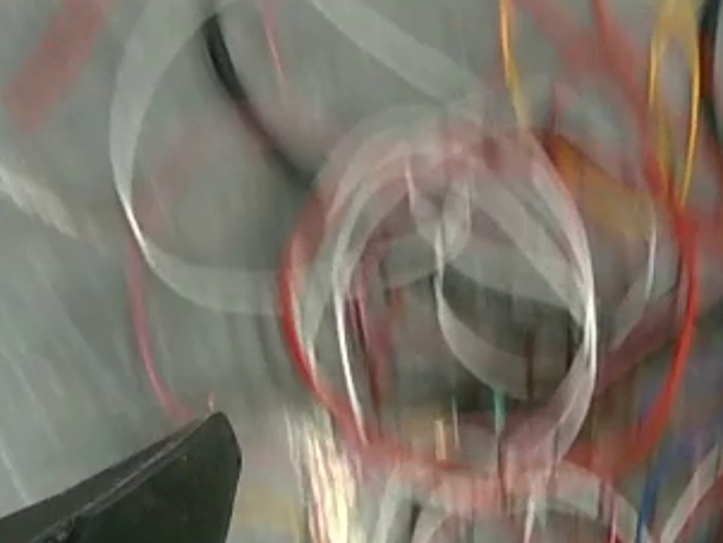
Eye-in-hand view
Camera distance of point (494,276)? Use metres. 0.339
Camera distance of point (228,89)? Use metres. 0.320
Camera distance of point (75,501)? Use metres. 0.110
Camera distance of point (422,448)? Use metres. 0.322
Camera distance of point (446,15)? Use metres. 0.347
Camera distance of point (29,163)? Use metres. 0.300
